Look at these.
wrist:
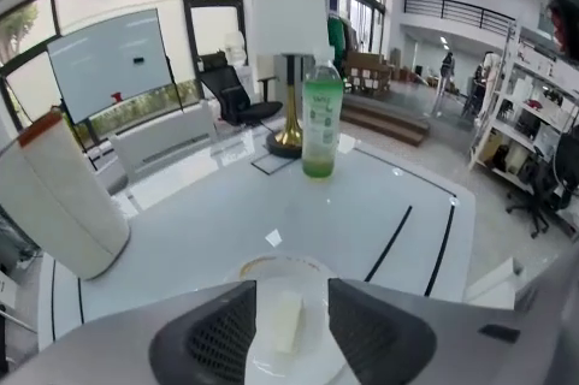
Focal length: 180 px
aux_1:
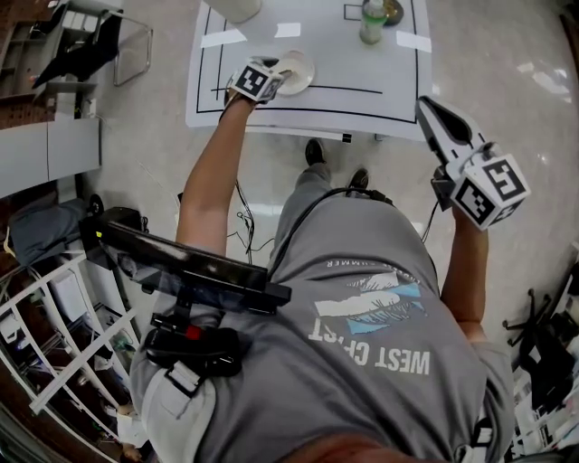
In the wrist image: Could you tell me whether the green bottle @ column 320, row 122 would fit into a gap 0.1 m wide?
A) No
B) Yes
B) Yes

